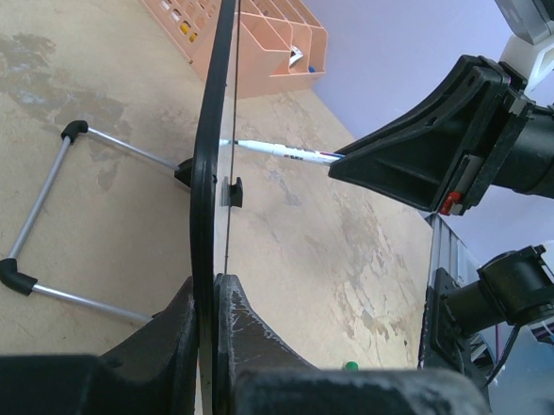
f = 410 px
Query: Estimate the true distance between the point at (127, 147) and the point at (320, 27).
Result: Around 20 inches
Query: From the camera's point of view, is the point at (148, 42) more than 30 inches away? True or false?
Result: False
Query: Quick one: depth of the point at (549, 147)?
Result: Around 11 inches
